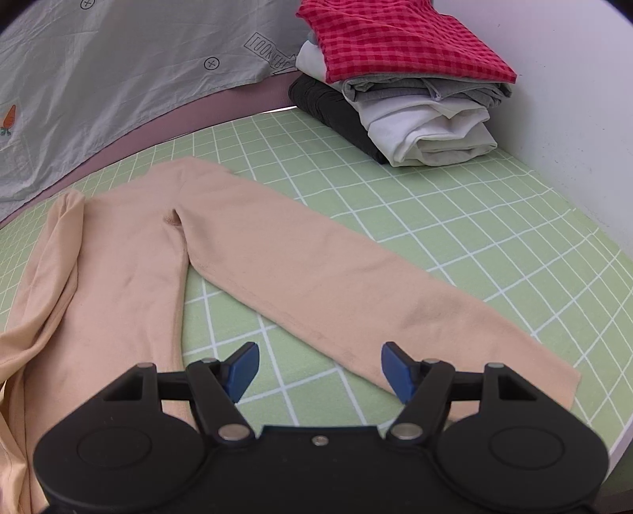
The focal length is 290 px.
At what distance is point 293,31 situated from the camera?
0.409 metres

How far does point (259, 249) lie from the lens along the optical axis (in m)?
0.255

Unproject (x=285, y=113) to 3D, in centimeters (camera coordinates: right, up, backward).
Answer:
(-7.0, 30.3, -49.2)

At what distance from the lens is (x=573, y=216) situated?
28.6cm

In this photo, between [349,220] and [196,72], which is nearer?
[349,220]

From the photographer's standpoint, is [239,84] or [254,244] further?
[239,84]

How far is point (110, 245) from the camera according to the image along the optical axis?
26.7 centimetres

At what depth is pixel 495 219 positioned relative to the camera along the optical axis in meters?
0.279

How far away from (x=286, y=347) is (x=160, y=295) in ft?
0.400

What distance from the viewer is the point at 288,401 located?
171 millimetres

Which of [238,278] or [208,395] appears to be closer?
[208,395]

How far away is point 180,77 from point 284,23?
215 mm

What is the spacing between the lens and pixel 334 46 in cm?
26.0

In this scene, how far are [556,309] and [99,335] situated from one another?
39.8 cm

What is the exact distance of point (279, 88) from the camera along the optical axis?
48.7 cm

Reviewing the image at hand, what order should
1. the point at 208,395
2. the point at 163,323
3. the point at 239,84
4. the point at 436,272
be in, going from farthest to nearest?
the point at 239,84
the point at 436,272
the point at 163,323
the point at 208,395

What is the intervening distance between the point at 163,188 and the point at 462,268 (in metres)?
0.357

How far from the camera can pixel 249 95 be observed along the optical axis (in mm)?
477

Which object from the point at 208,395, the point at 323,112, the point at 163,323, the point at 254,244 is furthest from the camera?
the point at 323,112

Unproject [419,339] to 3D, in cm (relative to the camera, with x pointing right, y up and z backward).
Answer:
(6.6, -4.4, -19.3)

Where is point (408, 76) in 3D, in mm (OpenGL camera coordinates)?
(95, 222, -265)

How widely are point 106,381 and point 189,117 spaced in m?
0.485

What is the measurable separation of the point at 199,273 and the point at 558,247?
0.371m
